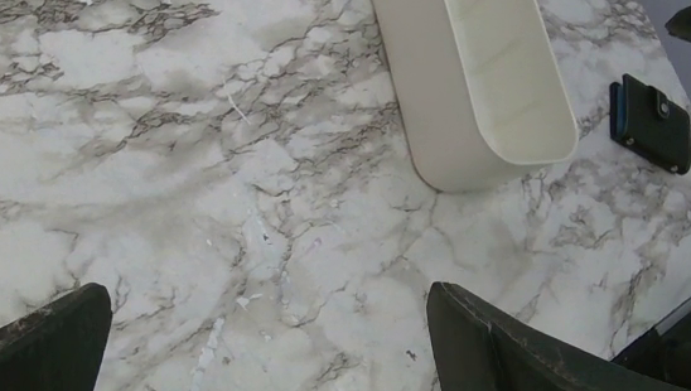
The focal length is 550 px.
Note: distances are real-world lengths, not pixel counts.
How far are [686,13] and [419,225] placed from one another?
211 millimetres

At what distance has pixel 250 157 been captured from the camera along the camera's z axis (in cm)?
37.4

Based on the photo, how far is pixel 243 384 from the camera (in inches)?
12.79

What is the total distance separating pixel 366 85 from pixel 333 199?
0.350ft

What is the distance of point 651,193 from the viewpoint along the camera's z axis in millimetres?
596

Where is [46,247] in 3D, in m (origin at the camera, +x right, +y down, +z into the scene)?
(-0.169, 0.029, 0.292)

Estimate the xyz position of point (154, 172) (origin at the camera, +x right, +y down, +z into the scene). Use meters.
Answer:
(-0.121, -0.015, 0.337)

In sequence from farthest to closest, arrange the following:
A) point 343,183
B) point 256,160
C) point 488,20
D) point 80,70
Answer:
point 488,20, point 343,183, point 256,160, point 80,70

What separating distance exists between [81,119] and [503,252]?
0.339m

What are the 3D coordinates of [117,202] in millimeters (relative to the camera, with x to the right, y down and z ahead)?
(-138, 4, 320)

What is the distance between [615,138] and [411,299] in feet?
1.050

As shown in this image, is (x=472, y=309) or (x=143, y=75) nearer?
(x=472, y=309)

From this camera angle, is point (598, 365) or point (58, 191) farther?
point (58, 191)

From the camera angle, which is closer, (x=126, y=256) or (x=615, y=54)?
(x=126, y=256)

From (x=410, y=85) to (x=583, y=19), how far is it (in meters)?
0.304

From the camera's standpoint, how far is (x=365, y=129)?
0.432 meters

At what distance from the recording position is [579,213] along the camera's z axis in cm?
52.9

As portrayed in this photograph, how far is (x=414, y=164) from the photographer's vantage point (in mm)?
444

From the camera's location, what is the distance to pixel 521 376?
0.094 metres

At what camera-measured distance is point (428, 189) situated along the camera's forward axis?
44.5cm

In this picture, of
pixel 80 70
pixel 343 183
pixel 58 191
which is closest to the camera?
pixel 58 191

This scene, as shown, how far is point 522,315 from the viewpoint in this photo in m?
0.455

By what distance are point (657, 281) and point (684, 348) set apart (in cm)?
7.2
